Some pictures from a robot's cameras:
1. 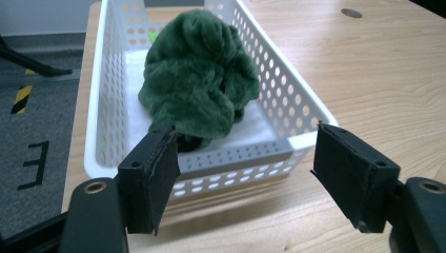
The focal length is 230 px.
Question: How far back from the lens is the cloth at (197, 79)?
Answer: 204 mm

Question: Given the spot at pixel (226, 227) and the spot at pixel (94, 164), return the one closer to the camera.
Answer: the spot at pixel (94, 164)

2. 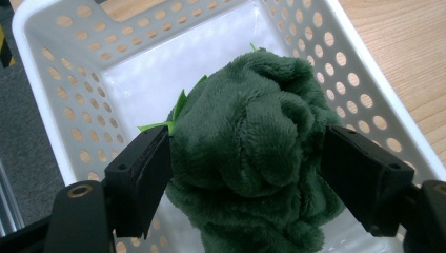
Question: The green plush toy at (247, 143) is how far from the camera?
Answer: 89 mm

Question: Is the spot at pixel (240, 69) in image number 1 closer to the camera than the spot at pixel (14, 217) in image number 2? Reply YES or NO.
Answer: YES

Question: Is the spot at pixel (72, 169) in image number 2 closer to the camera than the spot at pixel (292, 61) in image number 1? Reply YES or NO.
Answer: YES

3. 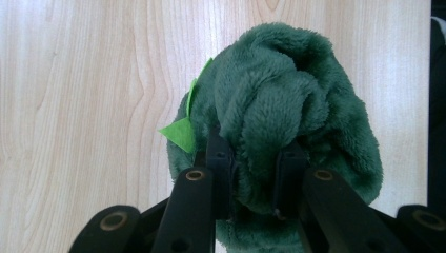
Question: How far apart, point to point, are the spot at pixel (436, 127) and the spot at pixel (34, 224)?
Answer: 395 mm

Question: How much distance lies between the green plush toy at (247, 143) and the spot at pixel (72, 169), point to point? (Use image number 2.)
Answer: 94 mm

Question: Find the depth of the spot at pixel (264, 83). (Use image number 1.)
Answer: 261 mm

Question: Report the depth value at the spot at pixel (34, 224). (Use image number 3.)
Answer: 220 mm

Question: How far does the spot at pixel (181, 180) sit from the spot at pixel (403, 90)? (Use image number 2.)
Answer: 197 mm

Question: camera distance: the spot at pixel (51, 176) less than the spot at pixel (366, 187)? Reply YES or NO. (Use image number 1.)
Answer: NO

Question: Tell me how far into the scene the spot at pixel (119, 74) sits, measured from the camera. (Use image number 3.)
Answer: 218 mm

